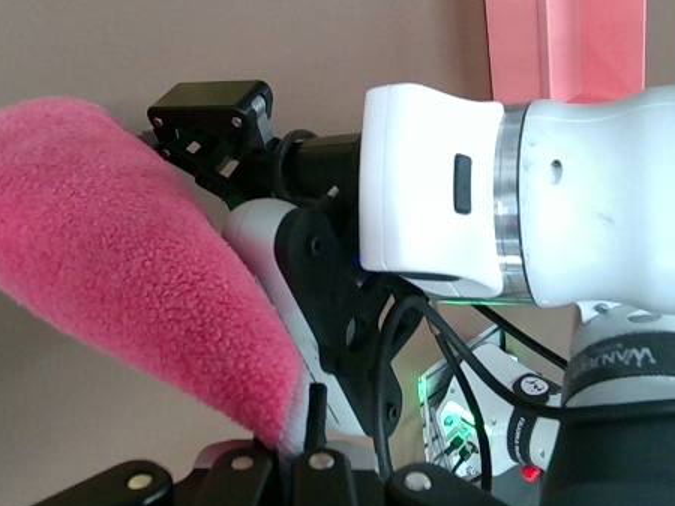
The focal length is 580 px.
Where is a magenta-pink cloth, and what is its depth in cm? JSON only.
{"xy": [38, 192], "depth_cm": 15.7}
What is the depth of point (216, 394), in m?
0.13
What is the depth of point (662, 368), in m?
0.26
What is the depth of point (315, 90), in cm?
64.1
